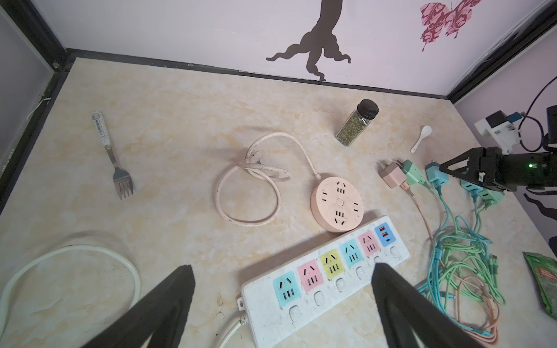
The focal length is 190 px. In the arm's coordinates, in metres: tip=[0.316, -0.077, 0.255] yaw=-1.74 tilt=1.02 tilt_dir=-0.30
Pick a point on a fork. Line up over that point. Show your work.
Fork: at (114, 159)
Going straight down, the gripper lands at: (246, 287)
Offset right in the image ≈ -0.236 m
Offset up in the image ≈ 0.175 m
Image right, in the arm's axes = (cos(yaw), sin(yaw)) = (cos(-1.74), sin(-1.74)) = (-0.168, -0.986)
Image up, in the arm's axes = (-sin(yaw), cos(yaw)) = (0.986, -0.168)
Move = offset right × image right + offset up × image up = -0.236 × (-0.168, -0.986) + 0.175 × (0.986, -0.168) = (0.212, 0.203) m
Goal = tip + move = (0.316, -0.077) + (0.212, 0.203) = (0.528, 0.126) m
Length of the move = √(0.212² + 0.203²) = 0.294 m
Lined up already (within 0.02 m)? 0.294 ≥ 0.02, so no
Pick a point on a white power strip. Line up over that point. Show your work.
White power strip: at (325, 280)
Going straight down, the gripper lands at: (246, 287)
Offset right in the image ≈ 0.121 m
Offset up in the image ≈ 0.008 m
Image right, in the arm's axes = (cos(yaw), sin(yaw)) = (cos(-1.74), sin(-1.74)) = (-0.168, -0.986)
Image up, in the arm's axes = (-sin(yaw), cos(yaw)) = (0.986, -0.168)
Move = offset right × image right + offset up × image up = 0.121 × (-0.168, -0.986) + 0.008 × (0.986, -0.168) = (-0.012, -0.121) m
Goal = tip + move = (0.316, -0.077) + (-0.012, -0.121) = (0.304, -0.198) m
Length of the move = √((-0.012)² + (-0.121)²) = 0.122 m
Lined up already (within 0.02 m)? 0.122 ≥ 0.02, so no
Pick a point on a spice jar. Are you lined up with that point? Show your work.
Spice jar: at (357, 123)
Going straight down, the gripper lands at: (246, 287)
Offset right in the image ≈ 0.212 m
Offset up in the image ≈ 0.286 m
Image right, in the arm's axes = (cos(yaw), sin(yaw)) = (cos(-1.74), sin(-1.74)) = (-0.168, -0.986)
Image up, in the arm's axes = (-sin(yaw), cos(yaw)) = (0.986, -0.168)
Move = offset right × image right + offset up × image up = 0.212 × (-0.168, -0.986) + 0.286 × (0.986, -0.168) = (0.246, -0.257) m
Goal = tip + move = (0.316, -0.077) + (0.246, -0.257) = (0.562, -0.334) m
Length of the move = √(0.246² + (-0.257)²) = 0.356 m
Lined up (within 0.02 m)? 0.356 ≥ 0.02, so no
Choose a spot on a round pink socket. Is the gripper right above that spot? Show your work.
Round pink socket: at (337, 204)
Going straight down, the gripper lands at: (246, 287)
Offset right in the image ≈ 0.161 m
Offset up in the image ≈ 0.127 m
Image right, in the arm's axes = (cos(yaw), sin(yaw)) = (cos(-1.74), sin(-1.74)) = (-0.168, -0.986)
Image up, in the arm's axes = (-sin(yaw), cos(yaw)) = (0.986, -0.168)
Move = offset right × image right + offset up × image up = 0.161 × (-0.168, -0.986) + 0.127 × (0.986, -0.168) = (0.098, -0.180) m
Goal = tip + move = (0.316, -0.077) + (0.098, -0.180) = (0.414, -0.257) m
Length of the move = √(0.098² + (-0.180)²) = 0.205 m
Lined up (within 0.02 m)? 0.205 ≥ 0.02, so no
